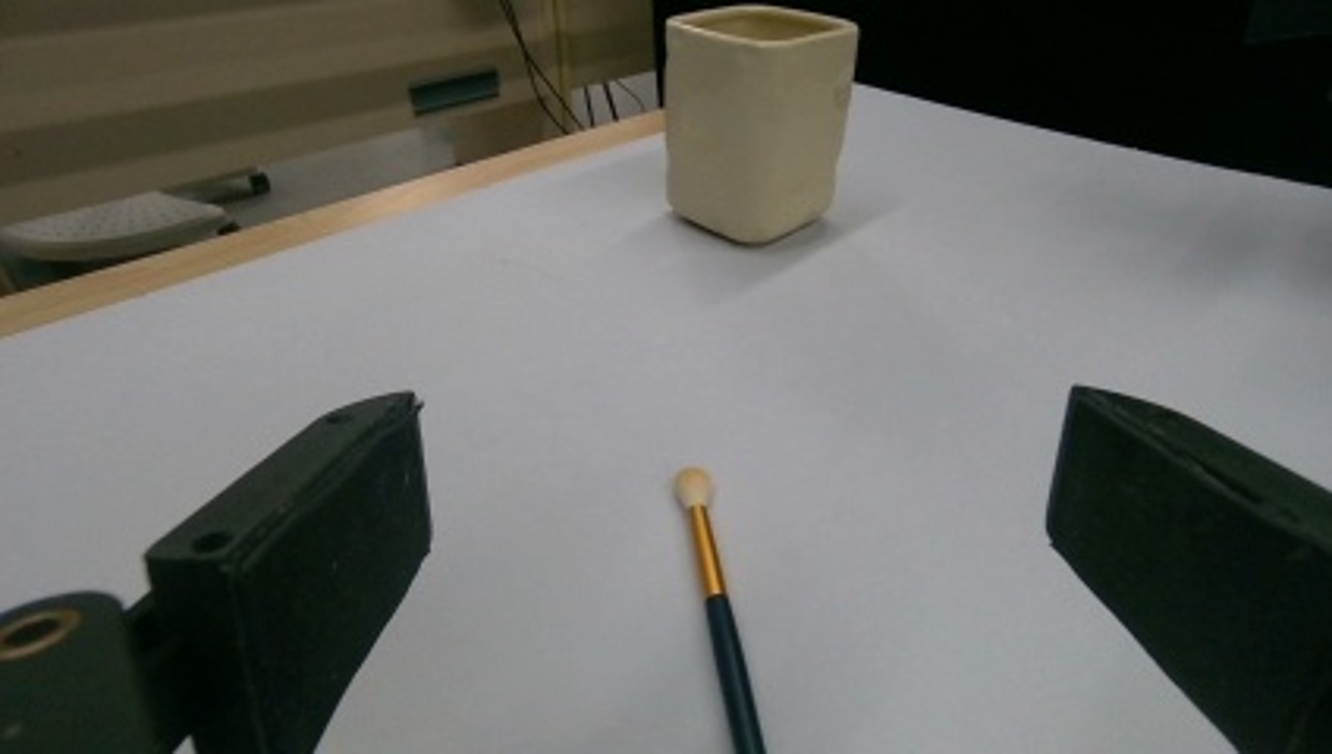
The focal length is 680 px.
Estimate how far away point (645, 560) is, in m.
0.215
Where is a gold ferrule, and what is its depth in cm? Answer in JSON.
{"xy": [705, 545], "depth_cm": 21.3}
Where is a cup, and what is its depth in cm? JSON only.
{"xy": [761, 58], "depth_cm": 31.7}
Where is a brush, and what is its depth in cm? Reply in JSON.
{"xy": [692, 479], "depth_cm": 23.4}
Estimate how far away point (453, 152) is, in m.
2.129
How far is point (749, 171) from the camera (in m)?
0.353
